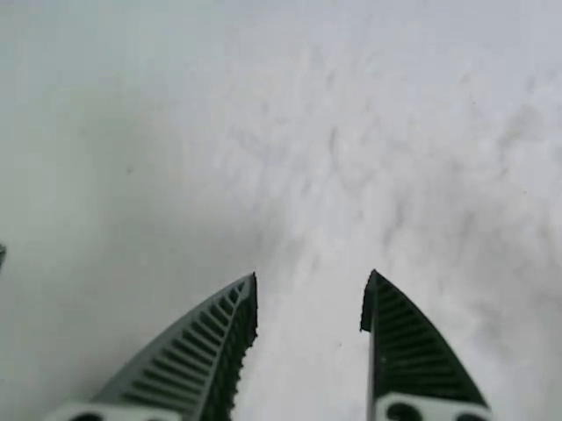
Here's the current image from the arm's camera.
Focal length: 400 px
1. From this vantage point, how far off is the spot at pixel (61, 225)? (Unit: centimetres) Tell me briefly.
18.4 centimeters or so.
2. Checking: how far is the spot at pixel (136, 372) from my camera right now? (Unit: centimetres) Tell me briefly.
Depth: 8.4 centimeters.
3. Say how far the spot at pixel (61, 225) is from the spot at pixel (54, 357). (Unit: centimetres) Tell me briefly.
Somewhere around 5.7 centimeters.
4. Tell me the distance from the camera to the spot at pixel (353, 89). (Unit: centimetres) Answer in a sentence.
That's 18.5 centimeters.
